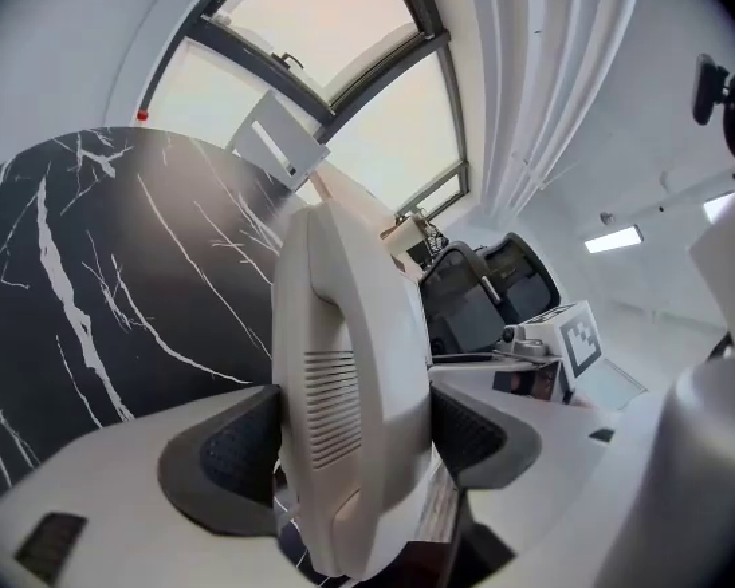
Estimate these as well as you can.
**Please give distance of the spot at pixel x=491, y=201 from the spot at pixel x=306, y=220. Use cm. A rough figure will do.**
371 centimetres.

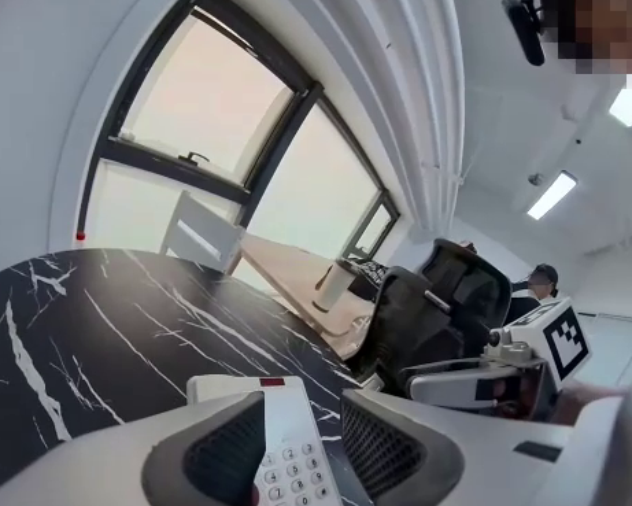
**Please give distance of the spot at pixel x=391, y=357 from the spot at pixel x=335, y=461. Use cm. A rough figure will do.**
53 centimetres.

